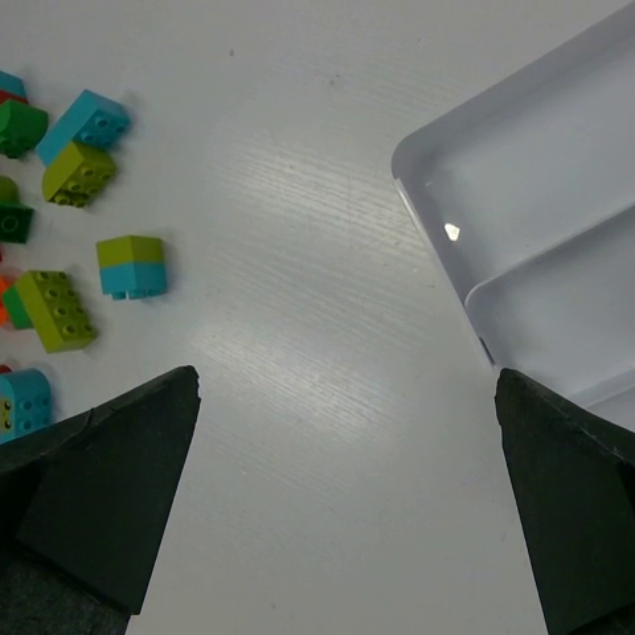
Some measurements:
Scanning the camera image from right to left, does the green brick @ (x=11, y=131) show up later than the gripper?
yes
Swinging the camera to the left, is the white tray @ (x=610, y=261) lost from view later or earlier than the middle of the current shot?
earlier
